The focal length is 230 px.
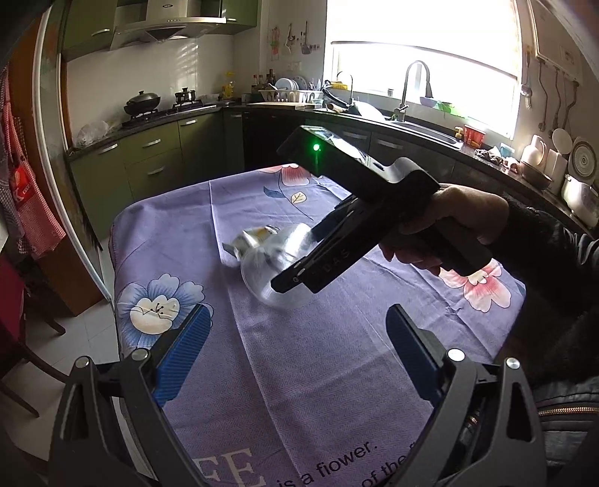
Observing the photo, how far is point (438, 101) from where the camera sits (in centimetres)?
101.5

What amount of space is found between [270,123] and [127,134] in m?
0.992

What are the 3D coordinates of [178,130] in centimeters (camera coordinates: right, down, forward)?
(-87.4, -84.8, 138.1)

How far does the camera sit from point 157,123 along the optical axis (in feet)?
4.029

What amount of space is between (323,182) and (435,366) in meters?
0.473

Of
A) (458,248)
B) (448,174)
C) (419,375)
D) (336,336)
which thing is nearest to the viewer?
(419,375)

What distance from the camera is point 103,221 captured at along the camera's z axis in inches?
48.24

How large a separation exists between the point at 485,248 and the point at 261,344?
8.93 inches

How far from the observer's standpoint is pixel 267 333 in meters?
0.217

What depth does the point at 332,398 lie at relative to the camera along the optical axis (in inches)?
6.55

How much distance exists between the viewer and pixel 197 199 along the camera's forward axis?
0.405m

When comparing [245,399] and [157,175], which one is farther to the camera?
[157,175]

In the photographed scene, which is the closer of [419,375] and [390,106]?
[419,375]

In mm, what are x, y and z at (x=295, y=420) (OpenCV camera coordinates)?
(-2, 144, 150)

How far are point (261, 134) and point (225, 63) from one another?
1.258 meters

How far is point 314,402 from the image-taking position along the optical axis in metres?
0.164

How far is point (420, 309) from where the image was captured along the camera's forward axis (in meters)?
0.242
